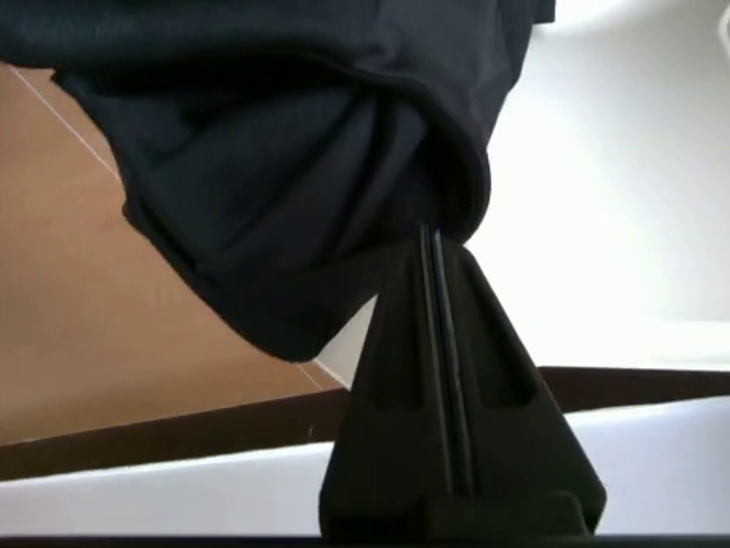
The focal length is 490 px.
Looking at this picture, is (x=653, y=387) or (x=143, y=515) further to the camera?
(x=143, y=515)

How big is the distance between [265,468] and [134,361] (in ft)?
0.968

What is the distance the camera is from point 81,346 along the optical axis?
0.839 metres

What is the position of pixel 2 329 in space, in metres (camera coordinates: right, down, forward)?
(-0.613, 0.094, 0.857)

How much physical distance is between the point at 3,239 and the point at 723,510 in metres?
0.897

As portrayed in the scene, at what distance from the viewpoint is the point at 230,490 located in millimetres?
766

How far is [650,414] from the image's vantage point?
1.702 feet

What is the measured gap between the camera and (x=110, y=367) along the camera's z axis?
2.865ft

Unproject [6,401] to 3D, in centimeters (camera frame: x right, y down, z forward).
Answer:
(-73.3, 26.1, 103.8)

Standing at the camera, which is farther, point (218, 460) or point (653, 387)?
point (218, 460)

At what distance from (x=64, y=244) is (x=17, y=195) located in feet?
0.263

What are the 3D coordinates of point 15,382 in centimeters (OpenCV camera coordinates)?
(-66.7, 20.8, 96.9)

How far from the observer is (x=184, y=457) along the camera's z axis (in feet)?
2.860

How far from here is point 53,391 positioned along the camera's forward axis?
966mm

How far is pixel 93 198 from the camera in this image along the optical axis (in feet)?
1.955

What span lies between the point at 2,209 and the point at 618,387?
0.777m

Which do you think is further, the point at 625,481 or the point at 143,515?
the point at 143,515

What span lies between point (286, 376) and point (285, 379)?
0.014m

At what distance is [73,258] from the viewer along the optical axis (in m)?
0.685

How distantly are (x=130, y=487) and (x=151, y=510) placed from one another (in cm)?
8.3

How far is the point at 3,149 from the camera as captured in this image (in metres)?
0.566
